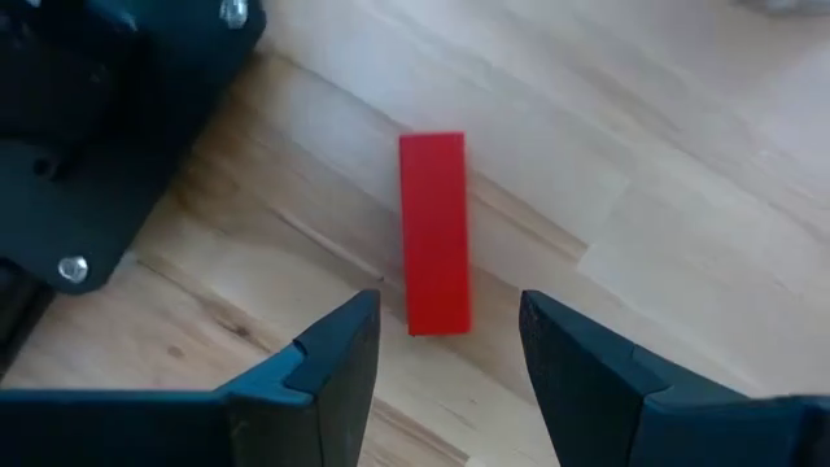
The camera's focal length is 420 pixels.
- Work out how far the bright red rectangular bar block is from the camera's viewpoint. Answer in inches.
- About 6.2 inches
- For my lab report, what is the width of the bright red rectangular bar block? Answer in inches.
- About 1.0 inches
- How far back from the lens is the pale striped wooden tabletop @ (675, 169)? Answer in inches.
- About 6.7 inches
- real length of the bright red rectangular bar block? Answer in inches.
- About 3.0 inches
